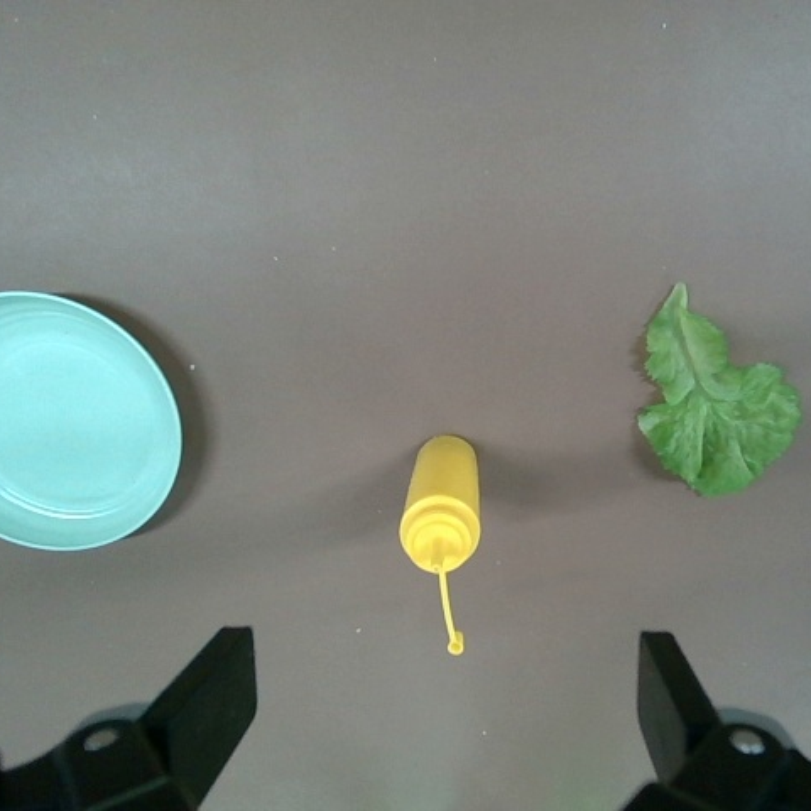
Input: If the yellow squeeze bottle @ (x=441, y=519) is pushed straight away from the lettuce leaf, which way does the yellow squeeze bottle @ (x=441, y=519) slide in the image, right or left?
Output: left
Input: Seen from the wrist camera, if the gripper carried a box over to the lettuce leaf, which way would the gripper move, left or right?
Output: right
